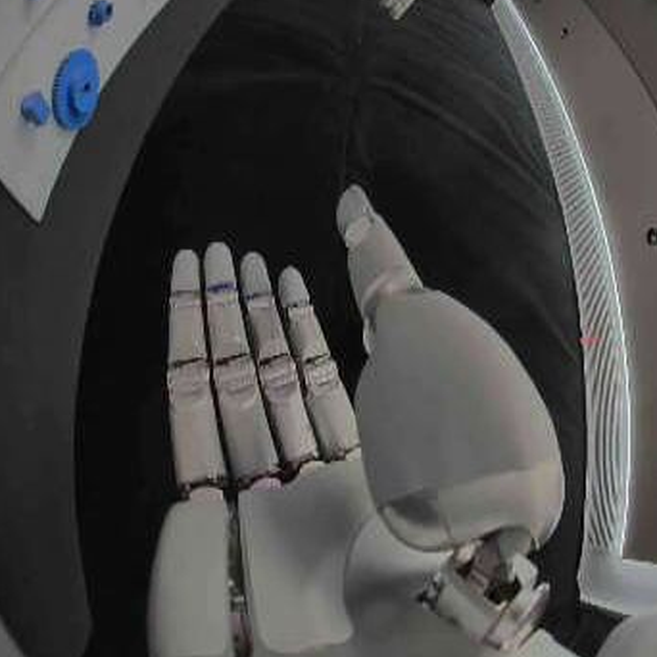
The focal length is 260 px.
Question: How much greater is the camera distance to the spot at pixel (546, 379) than to the spot at pixel (254, 72)?
Answer: 15.1 centimeters behind.

Question: Find the distance between the spot at pixel (191, 193) and the camera.
Answer: That's 56.9 centimeters.

Question: Is it more than 40 centimeters from the camera to the spot at pixel (554, 402)?
Answer: yes

Question: what's the real distance the spot at pixel (438, 156) to the spot at pixel (227, 219)
Answer: roughly 73.4 centimeters

Question: At what distance from the camera does the spot at pixel (438, 156) appear?
Answer: It's roughly 79.9 centimeters from the lens.

Question: Is the spot at pixel (227, 219) at less than 100 centimeters from the camera?
Answer: yes

